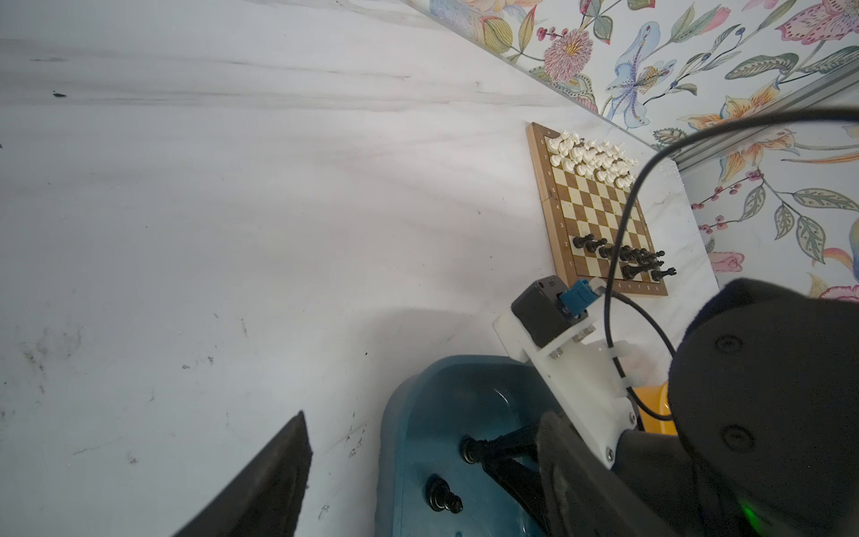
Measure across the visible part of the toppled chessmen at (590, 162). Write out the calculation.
True span ≈ 5.2 cm
Edge pixels: (586, 177), (596, 143)
Apparent span = √((596 - 586)² + (177 - 143)²) = 35 px
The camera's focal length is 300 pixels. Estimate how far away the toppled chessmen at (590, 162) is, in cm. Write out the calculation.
Depth = focal length × true span / apparent span = 300 × 5.2 / 35 = 44.6 cm
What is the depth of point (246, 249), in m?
0.229
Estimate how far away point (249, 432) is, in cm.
19.7
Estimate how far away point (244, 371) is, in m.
0.206
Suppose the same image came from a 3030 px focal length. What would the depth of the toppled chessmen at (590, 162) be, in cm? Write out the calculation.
Depth = focal length × true span / apparent span = 3030 × 5.2 / 35 = 450.2 cm
